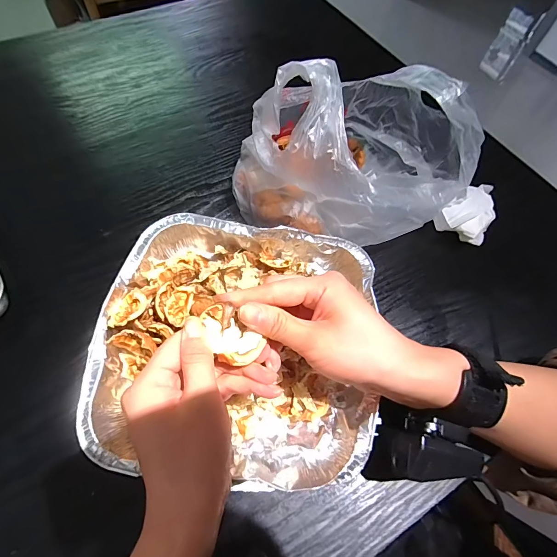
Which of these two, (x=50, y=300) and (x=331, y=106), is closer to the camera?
(x=331, y=106)

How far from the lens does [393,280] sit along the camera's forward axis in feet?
1.144

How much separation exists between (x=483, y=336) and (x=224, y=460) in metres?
0.272

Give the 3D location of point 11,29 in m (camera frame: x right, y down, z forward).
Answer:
(-1.492, -1.392, 1.857)

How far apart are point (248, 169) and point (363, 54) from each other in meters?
0.411

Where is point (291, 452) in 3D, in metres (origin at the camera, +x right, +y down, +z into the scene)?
(0.010, 0.137, 0.262)

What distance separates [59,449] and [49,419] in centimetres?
2.7

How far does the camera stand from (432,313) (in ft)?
1.105

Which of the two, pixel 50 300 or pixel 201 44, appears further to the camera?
pixel 201 44

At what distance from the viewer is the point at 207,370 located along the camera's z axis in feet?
0.676

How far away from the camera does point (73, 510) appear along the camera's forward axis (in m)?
0.244

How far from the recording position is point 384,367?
0.207 m

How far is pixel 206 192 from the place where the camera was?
0.393 m

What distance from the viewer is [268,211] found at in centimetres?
33.0

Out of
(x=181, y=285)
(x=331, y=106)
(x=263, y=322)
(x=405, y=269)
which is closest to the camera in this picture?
(x=263, y=322)

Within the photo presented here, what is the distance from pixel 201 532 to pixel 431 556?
28.9 centimetres

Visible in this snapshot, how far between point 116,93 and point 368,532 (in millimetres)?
573

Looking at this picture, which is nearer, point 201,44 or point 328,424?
point 328,424

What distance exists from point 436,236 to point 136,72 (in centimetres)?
47.5

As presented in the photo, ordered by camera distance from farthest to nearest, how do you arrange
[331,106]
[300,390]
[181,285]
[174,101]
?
[174,101], [181,285], [300,390], [331,106]

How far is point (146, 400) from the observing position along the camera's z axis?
0.623ft

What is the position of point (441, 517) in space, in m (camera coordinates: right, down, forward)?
(0.180, 0.263, 0.366)

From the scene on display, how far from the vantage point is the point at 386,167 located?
406 millimetres
